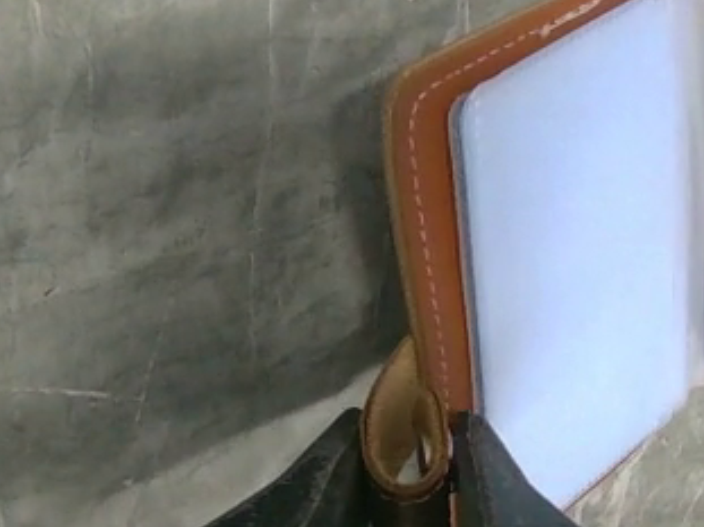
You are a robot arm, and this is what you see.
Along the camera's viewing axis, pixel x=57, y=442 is 0.14 meters out.
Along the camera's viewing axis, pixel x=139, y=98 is 0.13 meters out.
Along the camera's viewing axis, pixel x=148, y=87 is 0.13 meters out.
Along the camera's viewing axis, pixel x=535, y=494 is 0.10 meters out.
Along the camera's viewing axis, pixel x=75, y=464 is 0.14 meters out.
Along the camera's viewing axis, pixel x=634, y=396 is 0.17 meters out.
